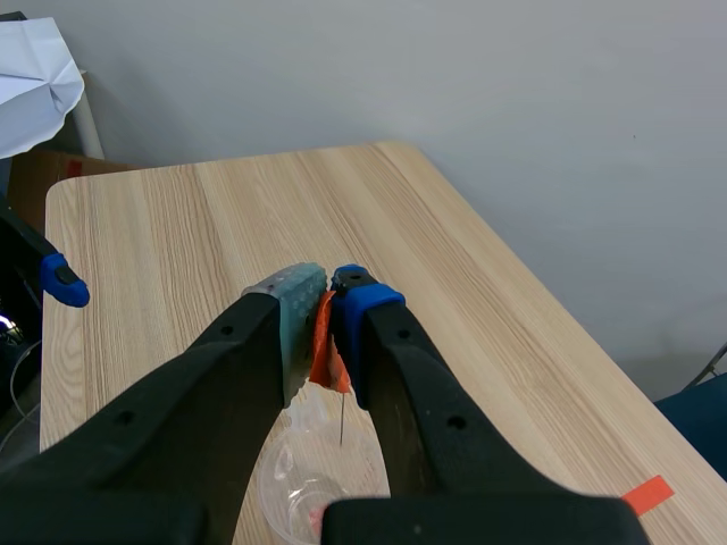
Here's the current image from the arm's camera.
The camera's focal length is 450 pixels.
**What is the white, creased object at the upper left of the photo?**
It appears to be a crumpled piece of white paper.

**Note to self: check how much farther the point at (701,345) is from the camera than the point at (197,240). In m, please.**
0.516

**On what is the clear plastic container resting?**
The clear plastic container is resting on the wooden tabletop.

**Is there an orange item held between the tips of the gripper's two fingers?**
Yes, an orange item is held between the fingertips.

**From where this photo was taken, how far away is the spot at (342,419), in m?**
0.439

